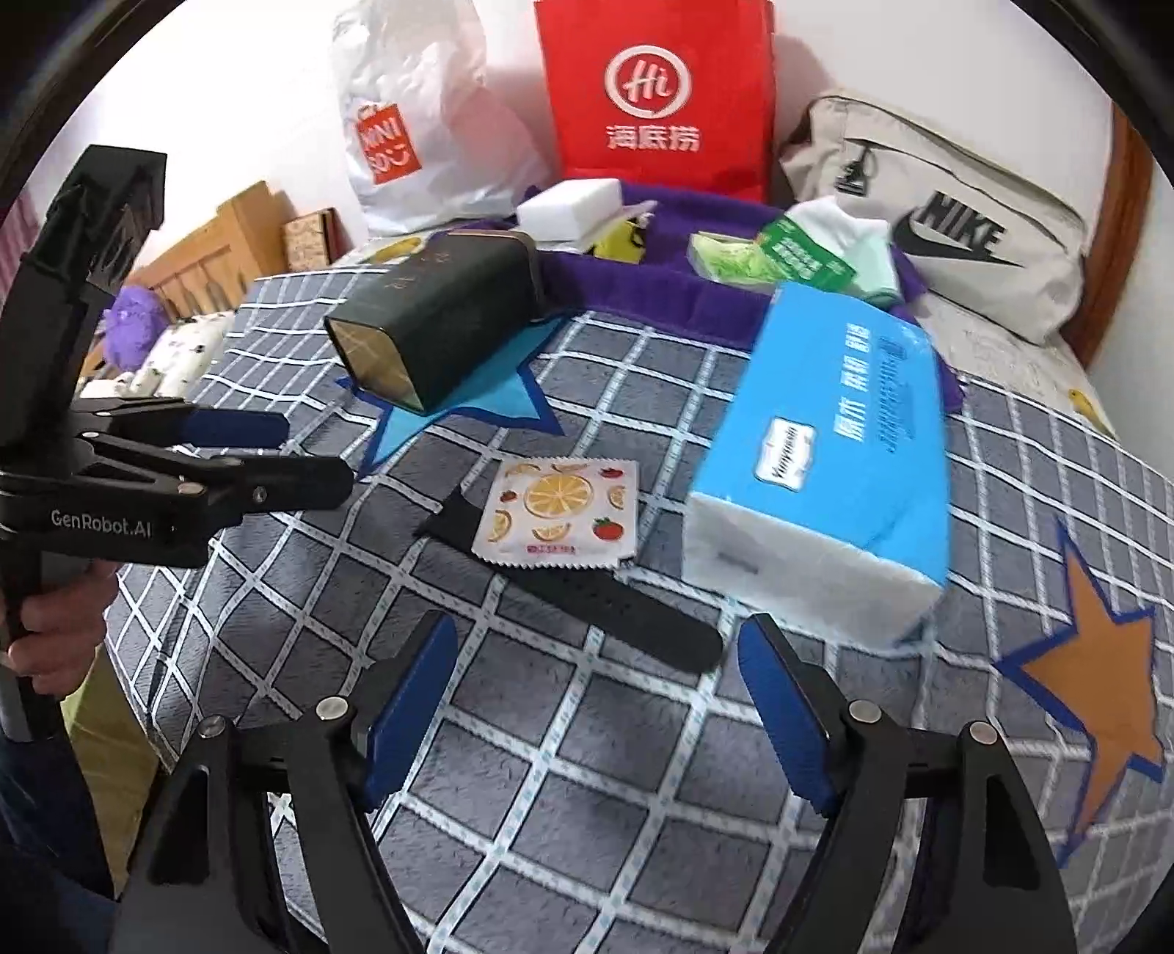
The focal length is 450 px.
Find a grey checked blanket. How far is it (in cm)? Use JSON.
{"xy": [588, 796], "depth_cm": 12.6}
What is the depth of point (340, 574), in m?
0.18
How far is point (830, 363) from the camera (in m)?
0.15
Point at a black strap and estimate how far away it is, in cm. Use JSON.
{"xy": [654, 627], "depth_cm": 15.6}
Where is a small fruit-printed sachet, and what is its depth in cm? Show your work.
Location: (552, 511)
Edge pixels: (483, 511), (636, 514)
Size in pixels = √((636 - 483)² + (514 - 511)²) = 153 px
True size ≈ 6.5 cm
Distance from the camera = focal length × true size / size in pixels = 450 × 6.5 / 153 = 19.1 cm
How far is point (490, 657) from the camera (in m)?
0.16
